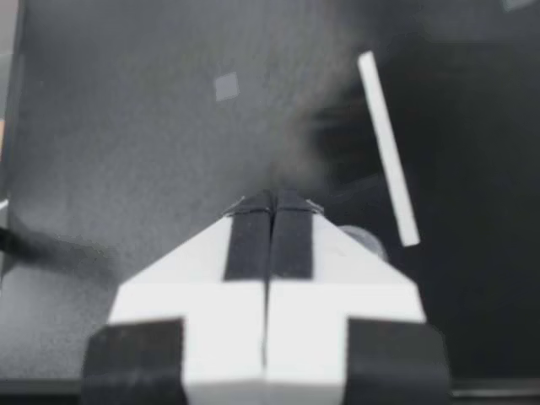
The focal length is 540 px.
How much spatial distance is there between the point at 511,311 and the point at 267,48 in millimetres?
252

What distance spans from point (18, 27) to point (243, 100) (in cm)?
27.9

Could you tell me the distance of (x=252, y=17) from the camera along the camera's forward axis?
42.6 cm

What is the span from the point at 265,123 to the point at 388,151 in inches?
3.61

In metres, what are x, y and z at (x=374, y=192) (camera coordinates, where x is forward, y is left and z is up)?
(0.335, -0.066, 0.011)

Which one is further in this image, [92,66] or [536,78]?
[92,66]

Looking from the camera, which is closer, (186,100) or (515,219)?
(515,219)

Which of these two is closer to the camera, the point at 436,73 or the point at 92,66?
the point at 436,73

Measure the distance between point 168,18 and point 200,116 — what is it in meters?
0.11

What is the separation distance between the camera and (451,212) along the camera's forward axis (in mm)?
315

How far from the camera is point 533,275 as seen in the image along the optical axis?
0.942 feet

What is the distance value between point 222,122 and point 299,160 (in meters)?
0.07

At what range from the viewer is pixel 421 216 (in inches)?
12.58

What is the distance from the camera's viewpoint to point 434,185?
32.4cm

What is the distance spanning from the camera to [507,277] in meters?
0.29

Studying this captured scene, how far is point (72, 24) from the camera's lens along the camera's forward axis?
1.636ft

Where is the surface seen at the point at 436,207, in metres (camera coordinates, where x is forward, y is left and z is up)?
(0.319, -0.100, 0.001)

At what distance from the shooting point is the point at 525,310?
11.10 inches

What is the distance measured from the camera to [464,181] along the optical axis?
31.9 centimetres

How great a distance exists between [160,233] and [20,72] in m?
0.24

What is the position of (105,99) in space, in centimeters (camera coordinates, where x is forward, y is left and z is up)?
(44.6, 13.5, 9.2)
